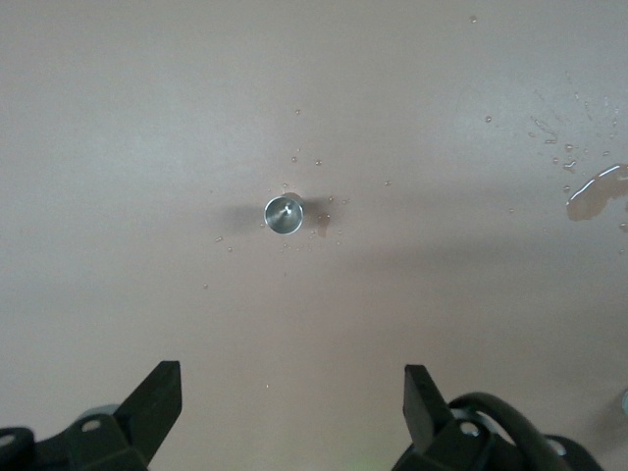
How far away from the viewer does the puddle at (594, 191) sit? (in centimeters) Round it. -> 59cm
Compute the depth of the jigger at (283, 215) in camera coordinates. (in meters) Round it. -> 0.49m
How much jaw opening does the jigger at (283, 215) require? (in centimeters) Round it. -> 5cm
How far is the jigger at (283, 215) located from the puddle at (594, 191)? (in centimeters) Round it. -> 49cm
